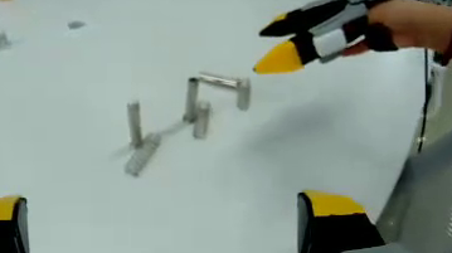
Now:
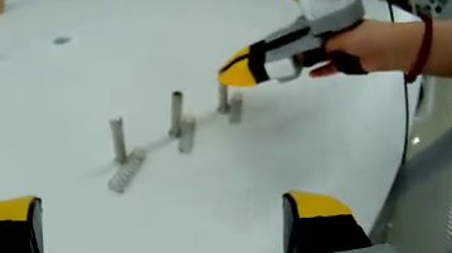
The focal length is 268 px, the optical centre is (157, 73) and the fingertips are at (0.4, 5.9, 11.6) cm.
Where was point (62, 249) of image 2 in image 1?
[74, 234]
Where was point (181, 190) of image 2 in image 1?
[196, 175]
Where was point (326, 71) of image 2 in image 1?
[356, 50]
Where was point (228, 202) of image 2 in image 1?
[241, 188]
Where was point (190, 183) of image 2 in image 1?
[205, 169]
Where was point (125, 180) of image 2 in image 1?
[141, 164]
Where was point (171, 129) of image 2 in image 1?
[186, 114]
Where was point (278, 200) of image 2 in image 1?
[292, 197]
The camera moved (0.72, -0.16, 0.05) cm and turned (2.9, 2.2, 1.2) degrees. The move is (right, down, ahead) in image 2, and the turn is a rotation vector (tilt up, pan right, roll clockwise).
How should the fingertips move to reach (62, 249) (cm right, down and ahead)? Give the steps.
Same point in image 1: (74, 234)
Lens distortion: too large to triangulate
Estimated depth ≈ 18.2 cm
Right of the camera ≈ -8.2 cm
Down from the camera ≈ 15.1 cm
Offset = (right, down, depth) − fingertips = (-8.2, 15.1, 18.2) − (0.4, 5.9, 11.6) = (-8.6, 9.2, 6.6) cm
Between the fingers? no
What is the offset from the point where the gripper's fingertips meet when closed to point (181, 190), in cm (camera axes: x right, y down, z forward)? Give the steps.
Same point in image 1: (196, 175)
Lens distortion: small
Corrected for the turn = (196, 175) rotated by (-2.9, -2.2, -1.2) degrees = (189, 190)
Parallax in x = 189 − 181 = 8 px, too small to triangulate
Estimated depth ≈ 24.3 cm
Right of the camera ≈ 2.4 cm
Down from the camera ≈ 11.5 cm
Offset = (right, down, depth) − fingertips = (2.4, 11.5, 24.3) − (0.4, 5.9, 11.6) = (2.0, 5.6, 12.7) cm
Between the fingers? no
